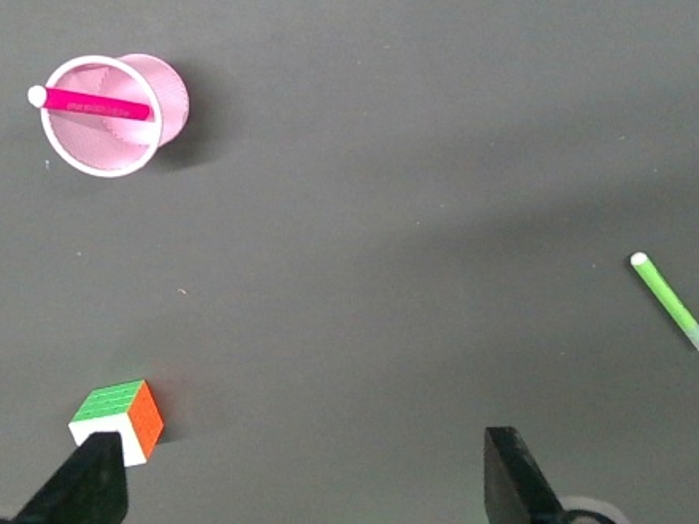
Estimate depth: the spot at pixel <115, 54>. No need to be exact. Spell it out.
five hundred twenty-seven millimetres
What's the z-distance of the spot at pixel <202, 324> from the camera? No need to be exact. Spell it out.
six hundred twenty-six millimetres
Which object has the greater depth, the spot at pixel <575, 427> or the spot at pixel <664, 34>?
the spot at pixel <575, 427>
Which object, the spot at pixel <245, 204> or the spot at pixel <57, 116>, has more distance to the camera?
the spot at pixel <245, 204>
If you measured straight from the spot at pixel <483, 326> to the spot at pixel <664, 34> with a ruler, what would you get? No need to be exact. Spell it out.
three hundred twelve millimetres
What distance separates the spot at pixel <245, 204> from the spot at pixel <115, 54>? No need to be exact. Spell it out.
one hundred seventy-three millimetres
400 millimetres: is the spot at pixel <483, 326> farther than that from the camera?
yep
